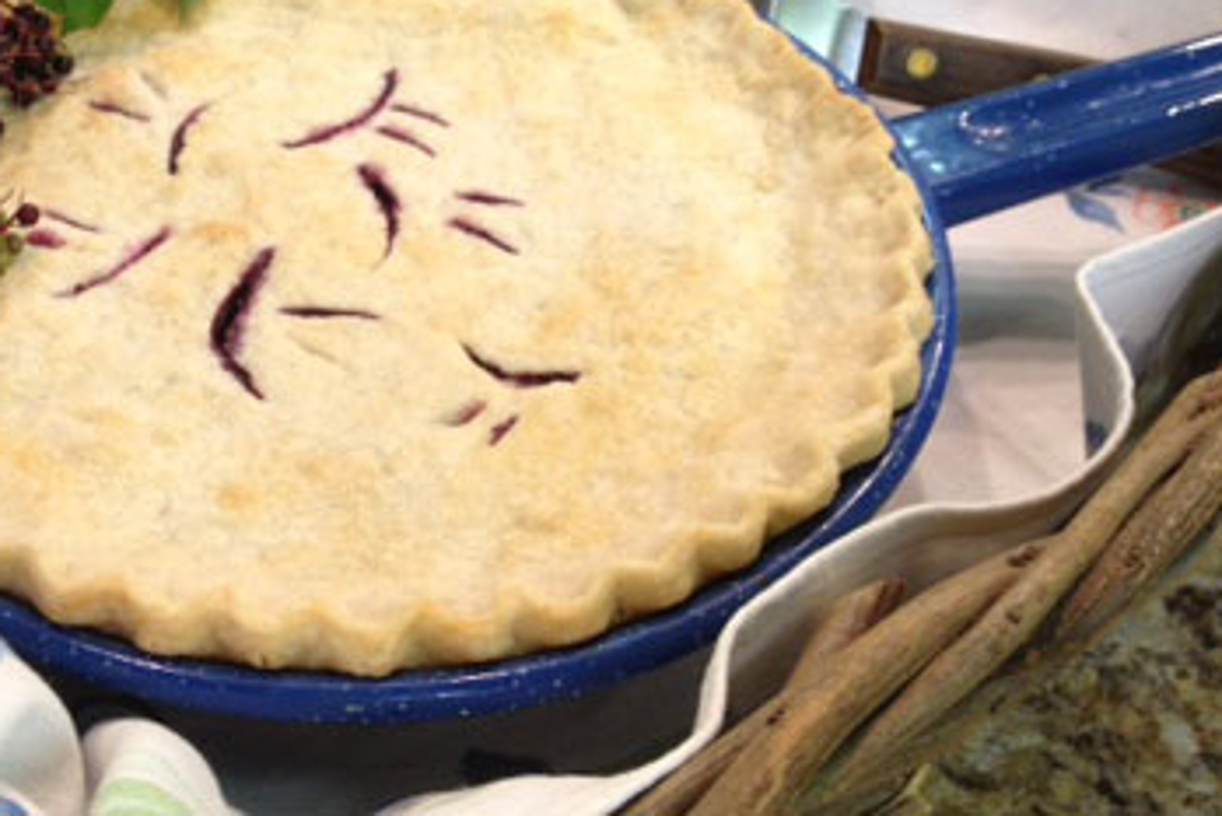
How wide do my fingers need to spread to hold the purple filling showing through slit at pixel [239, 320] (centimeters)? roughly 0.8 centimeters
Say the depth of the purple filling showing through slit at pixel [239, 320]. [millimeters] Roughly 611 millimeters from the viewpoint.
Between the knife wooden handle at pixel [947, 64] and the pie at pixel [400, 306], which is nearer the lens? Closer: the pie
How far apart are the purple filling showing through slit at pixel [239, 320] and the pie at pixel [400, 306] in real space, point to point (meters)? It comes to 0.036 meters.
